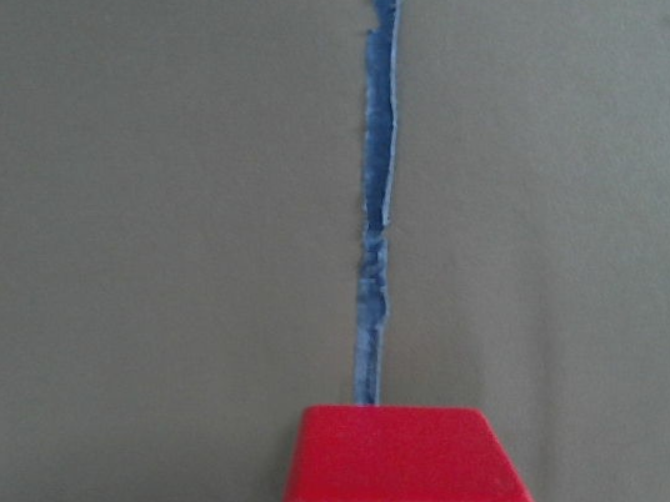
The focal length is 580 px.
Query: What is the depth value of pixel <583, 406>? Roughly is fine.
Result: 17cm
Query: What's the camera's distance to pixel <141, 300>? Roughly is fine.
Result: 17cm
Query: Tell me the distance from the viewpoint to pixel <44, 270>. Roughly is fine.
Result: 17cm
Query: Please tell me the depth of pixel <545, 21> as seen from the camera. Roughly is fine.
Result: 16cm
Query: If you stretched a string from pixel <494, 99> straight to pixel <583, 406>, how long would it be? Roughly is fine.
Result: 9cm
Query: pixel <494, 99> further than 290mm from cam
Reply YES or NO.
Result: NO
